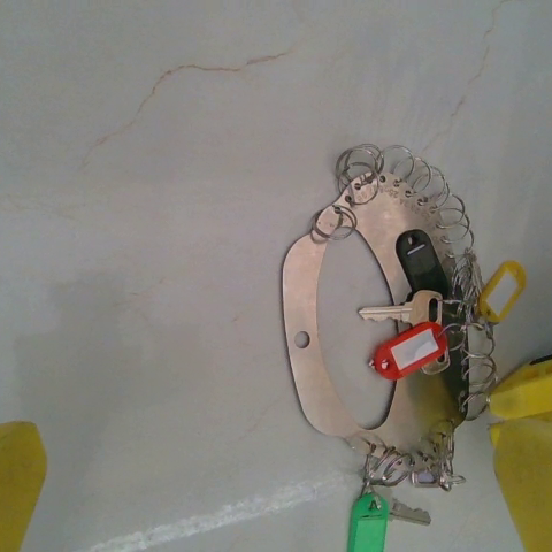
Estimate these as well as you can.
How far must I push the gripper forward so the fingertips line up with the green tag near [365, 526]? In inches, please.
Roughly 3.8 inches ahead of the tips.

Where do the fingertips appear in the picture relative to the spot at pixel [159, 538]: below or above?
The fingertips appear above the spot at pixel [159, 538] in the picture.

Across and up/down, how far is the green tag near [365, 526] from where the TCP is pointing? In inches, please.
That's 2.2 inches right and 6.4 inches down.

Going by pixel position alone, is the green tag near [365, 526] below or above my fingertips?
In the picture, the green tag near [365, 526] is below the fingertips.

